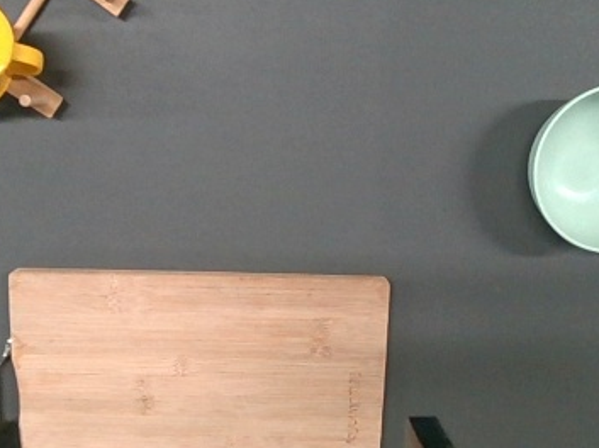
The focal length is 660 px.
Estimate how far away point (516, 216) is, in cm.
57.3
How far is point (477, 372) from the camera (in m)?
0.596
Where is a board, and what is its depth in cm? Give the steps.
Location: (190, 399)
Edge pixels: (18, 395), (381, 402)
Size in the image = √((381 - 18)² + (402 - 395)²) = 363 px
True size ≈ 32.5 cm
Depth = focal length × true size / size in the image = 660 × 32.5 / 363 = 59.1 cm
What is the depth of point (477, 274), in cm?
58.2
